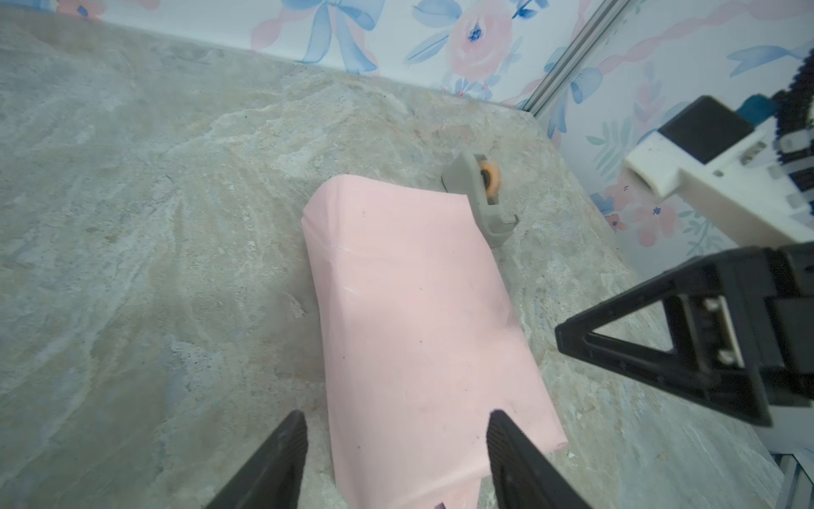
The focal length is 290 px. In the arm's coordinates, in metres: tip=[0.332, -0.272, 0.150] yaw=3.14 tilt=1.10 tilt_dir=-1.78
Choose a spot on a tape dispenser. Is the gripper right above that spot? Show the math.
Tape dispenser: at (482, 194)
Going straight down, the gripper lands at: (345, 441)
Error right in the picture ≈ 0.156 m
Error up in the picture ≈ 0.253 m
Picture right, in the arm's axes = (cos(yaw), sin(yaw)) = (cos(3.14), sin(3.14)) = (-1.000, 0.002)
Picture up, in the arm's axes = (-sin(yaw), cos(yaw)) = (-0.002, -1.000)
Move = error right × picture right + error up × picture up = 0.156 × (-1.000, 0.002) + 0.253 × (-0.002, -1.000) = (-0.157, -0.253) m
Goal = tip + move = (0.332, -0.272) + (-0.157, -0.253) = (0.175, -0.525) m
Distance to move = √((-0.157)² + (-0.253)²) = 0.298 m
Lined up (within 0.02 m)? 0.298 ≥ 0.02, so no
